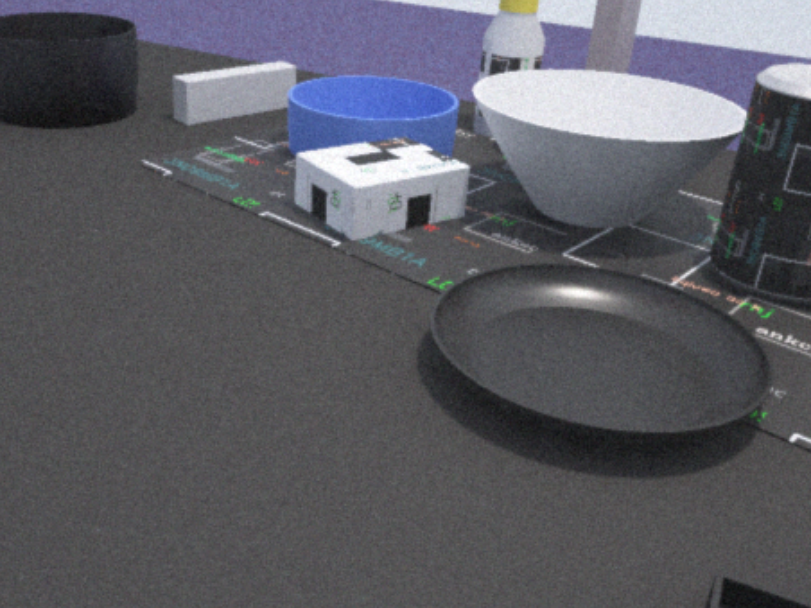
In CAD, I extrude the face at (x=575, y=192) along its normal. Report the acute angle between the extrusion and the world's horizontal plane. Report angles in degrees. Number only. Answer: 36
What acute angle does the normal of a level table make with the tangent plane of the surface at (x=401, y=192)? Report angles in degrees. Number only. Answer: 0
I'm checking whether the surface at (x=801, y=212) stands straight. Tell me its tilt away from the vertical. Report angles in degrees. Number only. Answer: 0
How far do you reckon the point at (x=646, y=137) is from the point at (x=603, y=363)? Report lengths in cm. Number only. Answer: 25.7
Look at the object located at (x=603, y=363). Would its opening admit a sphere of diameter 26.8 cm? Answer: nope
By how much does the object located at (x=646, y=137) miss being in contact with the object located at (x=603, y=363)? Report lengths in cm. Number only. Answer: 7.0
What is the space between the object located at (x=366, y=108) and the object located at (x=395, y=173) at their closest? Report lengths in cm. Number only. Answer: 1.7
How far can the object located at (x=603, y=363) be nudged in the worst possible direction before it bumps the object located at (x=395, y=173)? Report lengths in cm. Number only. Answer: 9.2
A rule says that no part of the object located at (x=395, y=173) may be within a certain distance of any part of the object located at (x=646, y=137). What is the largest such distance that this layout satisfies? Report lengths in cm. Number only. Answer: 2.4
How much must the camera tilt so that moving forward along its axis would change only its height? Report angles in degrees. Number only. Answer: 63
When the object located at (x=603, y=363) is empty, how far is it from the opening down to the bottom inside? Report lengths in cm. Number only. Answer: 1.5
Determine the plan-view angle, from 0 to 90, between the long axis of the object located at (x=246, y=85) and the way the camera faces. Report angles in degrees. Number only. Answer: 44
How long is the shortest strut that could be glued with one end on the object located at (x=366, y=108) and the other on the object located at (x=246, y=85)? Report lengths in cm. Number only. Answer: 6.3
